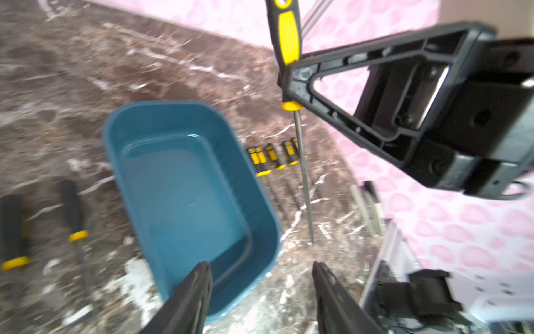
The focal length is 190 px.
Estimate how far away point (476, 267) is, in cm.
56.1
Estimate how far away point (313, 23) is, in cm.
69.5
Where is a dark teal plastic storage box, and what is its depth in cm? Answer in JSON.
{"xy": [185, 197], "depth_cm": 27.7}
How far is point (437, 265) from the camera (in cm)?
62.5
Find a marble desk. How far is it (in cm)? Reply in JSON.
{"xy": [173, 58], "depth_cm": 38.5}
